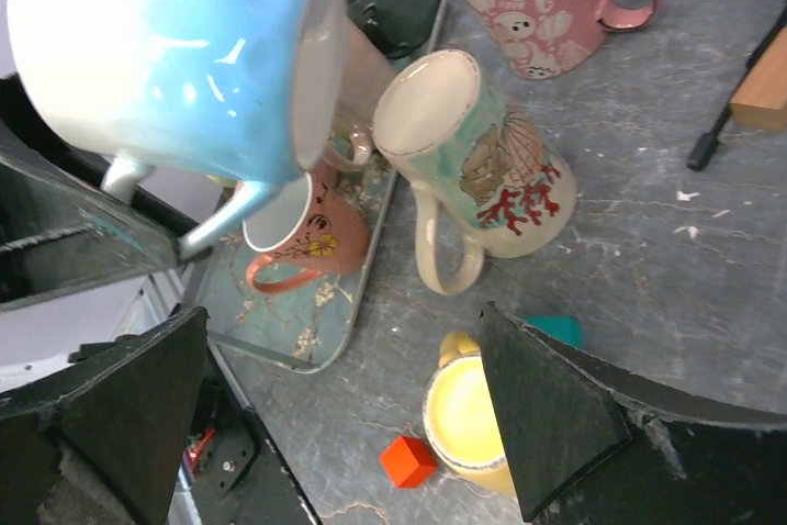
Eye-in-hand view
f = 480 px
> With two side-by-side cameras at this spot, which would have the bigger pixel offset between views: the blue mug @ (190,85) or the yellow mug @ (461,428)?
The blue mug
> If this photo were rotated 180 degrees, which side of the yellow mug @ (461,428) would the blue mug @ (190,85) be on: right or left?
Right
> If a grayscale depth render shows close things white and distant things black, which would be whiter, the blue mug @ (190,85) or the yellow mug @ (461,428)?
The blue mug
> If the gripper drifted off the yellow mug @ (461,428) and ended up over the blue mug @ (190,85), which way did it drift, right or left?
Left
